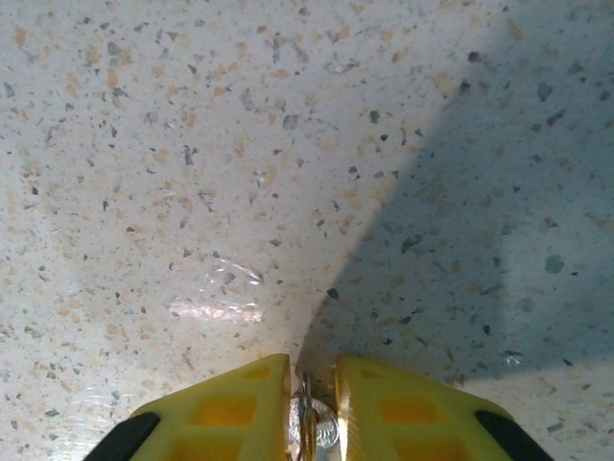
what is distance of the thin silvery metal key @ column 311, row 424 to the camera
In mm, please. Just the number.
94

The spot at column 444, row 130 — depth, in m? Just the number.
0.074

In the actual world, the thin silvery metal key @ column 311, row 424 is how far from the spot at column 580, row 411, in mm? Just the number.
61

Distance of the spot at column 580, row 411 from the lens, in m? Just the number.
0.081

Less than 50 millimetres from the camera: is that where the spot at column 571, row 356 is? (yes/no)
no

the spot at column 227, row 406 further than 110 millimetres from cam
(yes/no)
no

